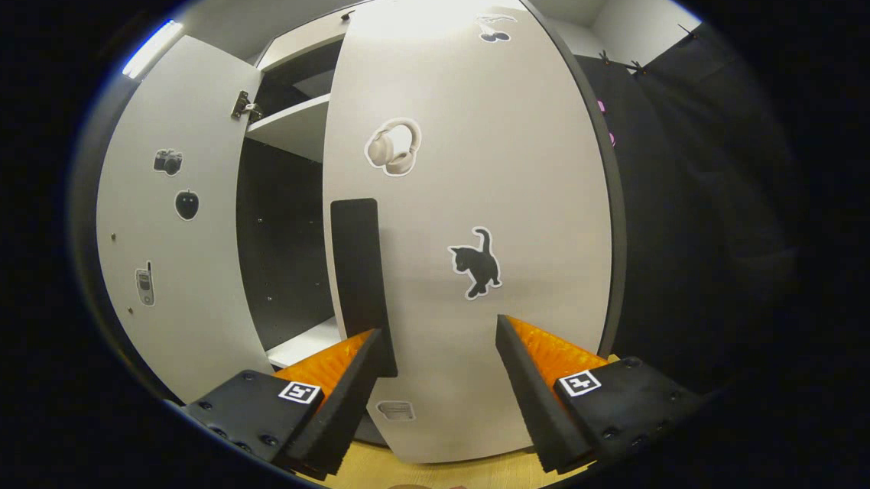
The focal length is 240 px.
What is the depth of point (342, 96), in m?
0.23
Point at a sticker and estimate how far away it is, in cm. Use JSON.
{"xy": [472, 259], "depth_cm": 21.3}
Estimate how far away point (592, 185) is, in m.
0.20
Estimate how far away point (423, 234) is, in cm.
21.9
